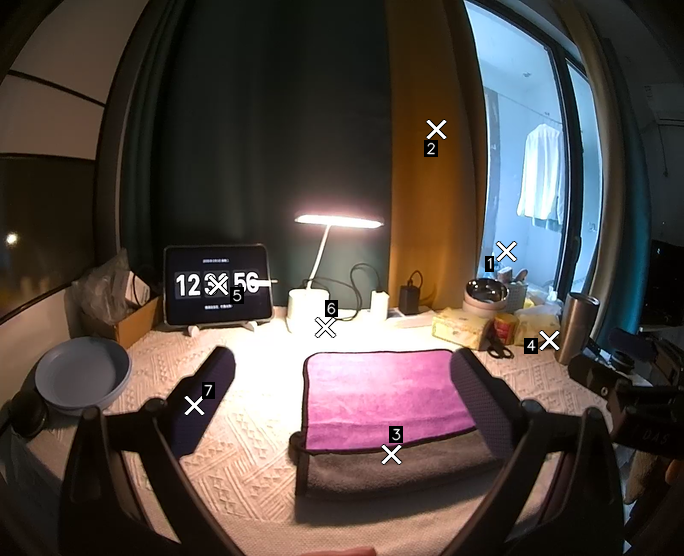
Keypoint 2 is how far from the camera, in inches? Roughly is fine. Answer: 21 in.
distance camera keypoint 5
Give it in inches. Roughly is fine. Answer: 21 in.
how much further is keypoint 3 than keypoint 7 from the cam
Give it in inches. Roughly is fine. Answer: 7 in.
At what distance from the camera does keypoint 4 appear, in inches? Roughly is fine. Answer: 20 in.
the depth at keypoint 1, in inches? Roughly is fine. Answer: 89 in.
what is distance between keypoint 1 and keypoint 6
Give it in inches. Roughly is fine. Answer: 95 in.
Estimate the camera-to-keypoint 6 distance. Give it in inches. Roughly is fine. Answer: 23 in.
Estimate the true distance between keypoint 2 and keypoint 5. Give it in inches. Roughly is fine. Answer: 25 in.
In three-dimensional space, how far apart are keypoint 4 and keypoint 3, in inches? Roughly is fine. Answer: 21 in.
